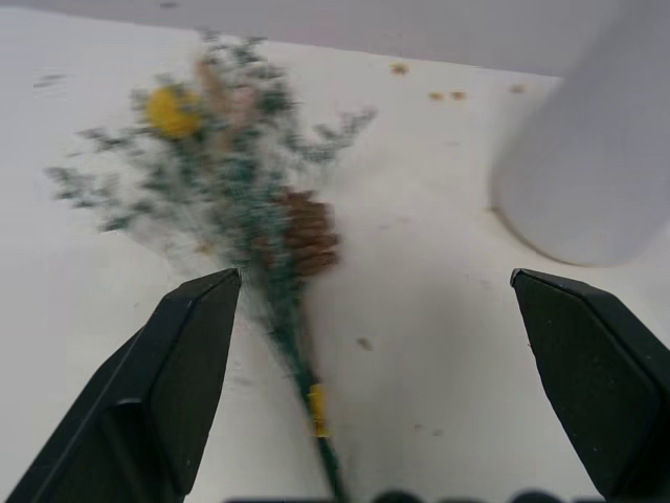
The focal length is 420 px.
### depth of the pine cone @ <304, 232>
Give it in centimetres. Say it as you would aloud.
Nineteen centimetres

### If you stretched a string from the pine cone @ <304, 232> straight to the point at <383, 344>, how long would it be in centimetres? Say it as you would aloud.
Six centimetres

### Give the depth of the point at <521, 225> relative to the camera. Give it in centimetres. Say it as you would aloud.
Twenty-one centimetres

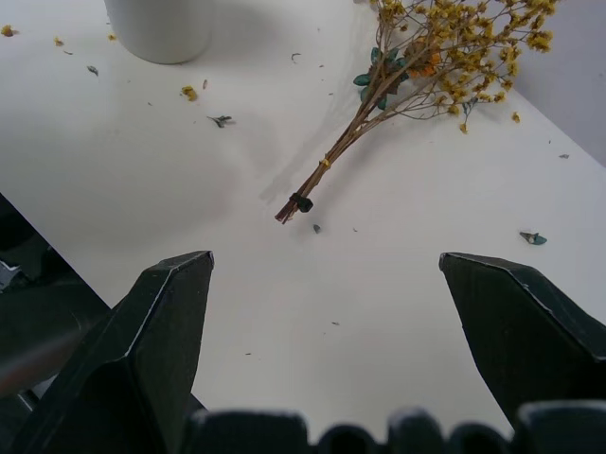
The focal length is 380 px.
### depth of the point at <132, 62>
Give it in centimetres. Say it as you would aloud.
Twenty-eight centimetres

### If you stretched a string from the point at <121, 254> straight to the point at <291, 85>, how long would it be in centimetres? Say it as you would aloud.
Nineteen centimetres

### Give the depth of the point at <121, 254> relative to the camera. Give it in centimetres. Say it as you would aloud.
Twenty-four centimetres

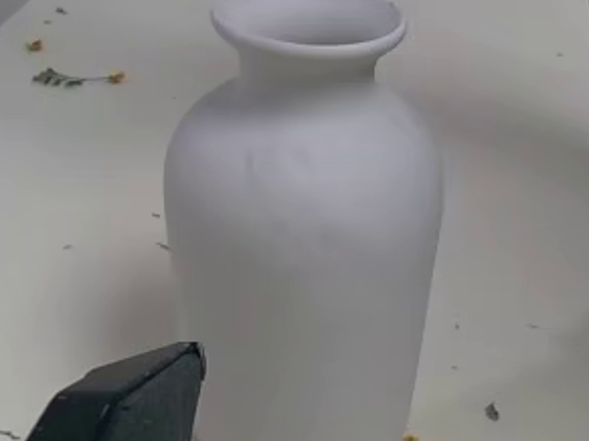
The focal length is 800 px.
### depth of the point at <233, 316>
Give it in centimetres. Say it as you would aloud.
Twenty centimetres

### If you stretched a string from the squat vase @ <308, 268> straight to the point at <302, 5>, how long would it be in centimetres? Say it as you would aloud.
Seven centimetres

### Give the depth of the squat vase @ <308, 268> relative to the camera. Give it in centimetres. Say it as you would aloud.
Nineteen centimetres

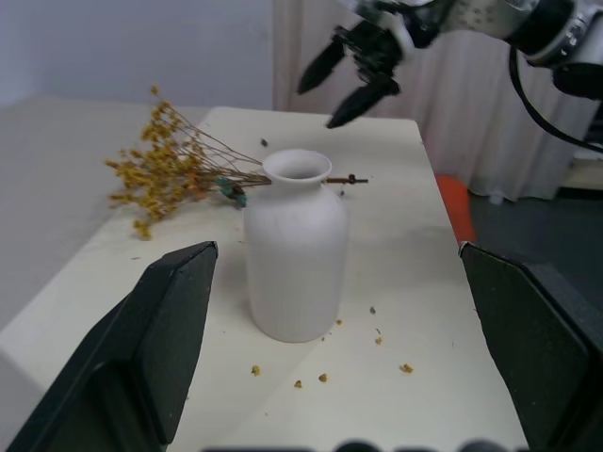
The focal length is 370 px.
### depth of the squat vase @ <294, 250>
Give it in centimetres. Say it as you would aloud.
Twenty-four centimetres

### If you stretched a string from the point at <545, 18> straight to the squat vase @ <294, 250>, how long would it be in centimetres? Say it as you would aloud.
Thirty centimetres

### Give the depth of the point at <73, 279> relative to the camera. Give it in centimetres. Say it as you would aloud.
Thirty-four centimetres

